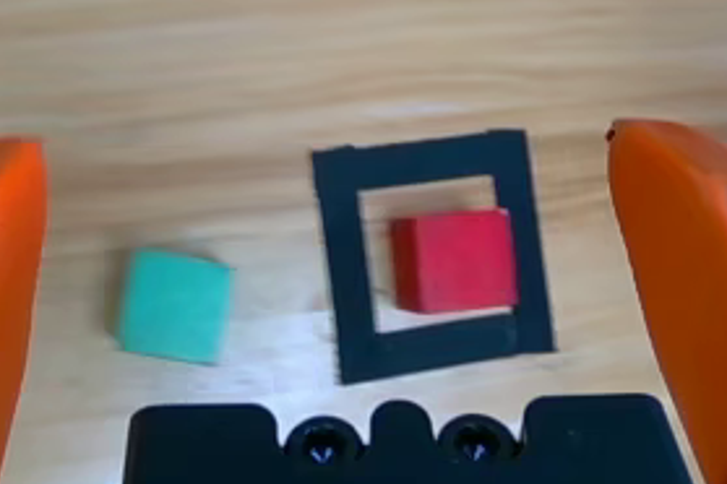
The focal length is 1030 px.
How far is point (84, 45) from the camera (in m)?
0.452
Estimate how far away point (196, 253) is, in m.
0.446
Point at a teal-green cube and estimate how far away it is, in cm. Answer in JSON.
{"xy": [175, 297], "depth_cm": 40.2}
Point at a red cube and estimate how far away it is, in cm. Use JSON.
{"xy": [454, 258], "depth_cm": 42.2}
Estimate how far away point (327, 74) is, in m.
0.466
